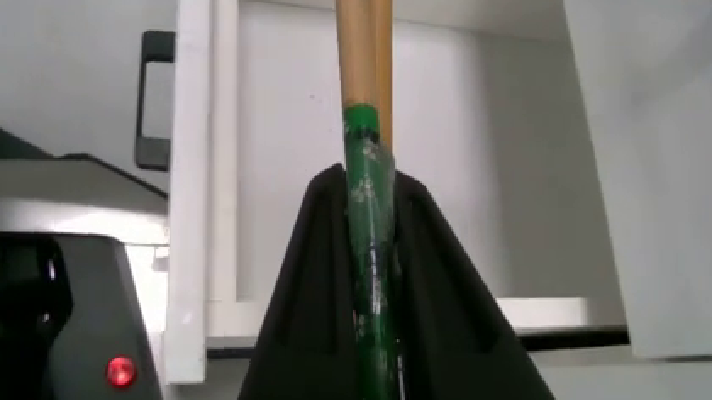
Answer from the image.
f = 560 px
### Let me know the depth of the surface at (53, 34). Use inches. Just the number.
31.9

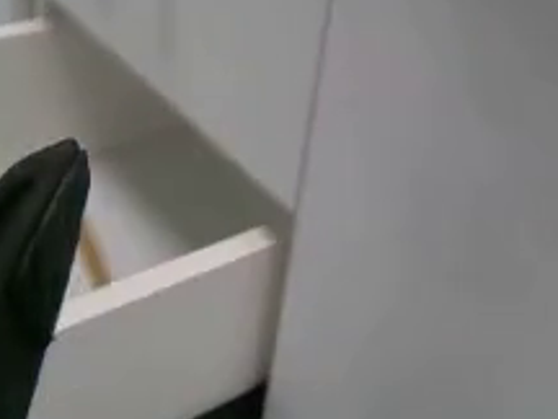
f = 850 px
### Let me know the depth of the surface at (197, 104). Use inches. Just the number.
20.9

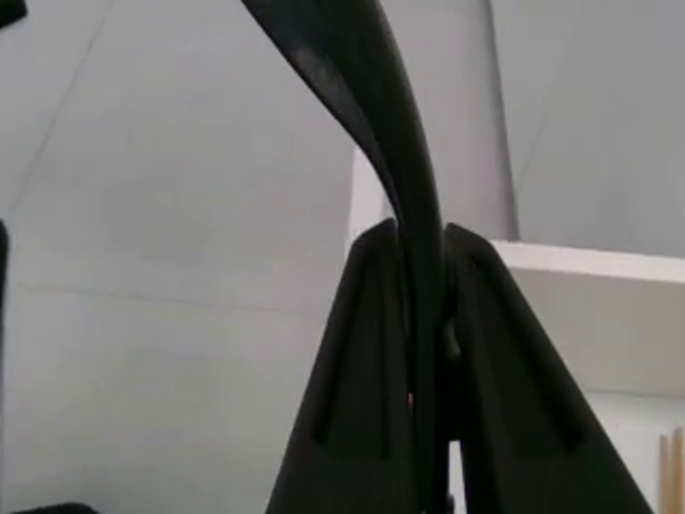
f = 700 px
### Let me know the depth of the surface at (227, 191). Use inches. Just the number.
42.4

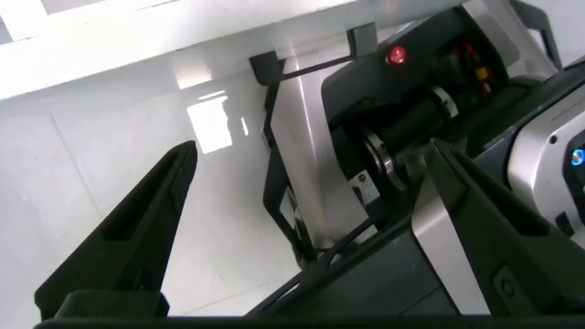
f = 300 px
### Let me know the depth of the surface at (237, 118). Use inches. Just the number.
25.3

